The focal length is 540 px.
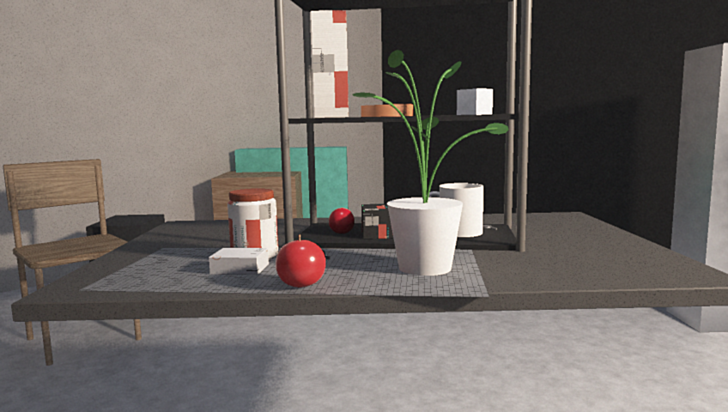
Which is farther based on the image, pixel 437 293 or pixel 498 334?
pixel 498 334

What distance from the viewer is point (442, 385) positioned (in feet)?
6.836

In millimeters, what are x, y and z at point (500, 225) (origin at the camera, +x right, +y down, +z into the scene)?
(310, 44, 1230)

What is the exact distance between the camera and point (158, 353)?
95.78 inches

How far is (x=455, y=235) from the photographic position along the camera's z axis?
0.891 metres

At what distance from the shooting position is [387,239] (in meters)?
1.114

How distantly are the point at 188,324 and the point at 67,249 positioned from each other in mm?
683

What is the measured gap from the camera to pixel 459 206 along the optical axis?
87.6cm

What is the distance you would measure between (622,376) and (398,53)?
1853 millimetres

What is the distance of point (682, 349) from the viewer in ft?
7.732

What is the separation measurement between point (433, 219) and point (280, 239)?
0.446 meters

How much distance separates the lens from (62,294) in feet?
2.710

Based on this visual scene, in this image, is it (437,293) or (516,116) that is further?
(516,116)

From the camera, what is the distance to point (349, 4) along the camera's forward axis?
1.158 meters

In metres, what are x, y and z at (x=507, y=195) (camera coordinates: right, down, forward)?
(0.326, -0.024, 1.223)

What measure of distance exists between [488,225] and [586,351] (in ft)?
4.796

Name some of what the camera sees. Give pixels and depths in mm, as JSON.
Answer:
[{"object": "box", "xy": [330, 63], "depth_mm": 1072}, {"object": "ball", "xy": [342, 221], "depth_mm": 1141}, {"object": "jar", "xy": [253, 220], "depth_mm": 972}]

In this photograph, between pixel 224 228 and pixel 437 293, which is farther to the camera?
pixel 224 228
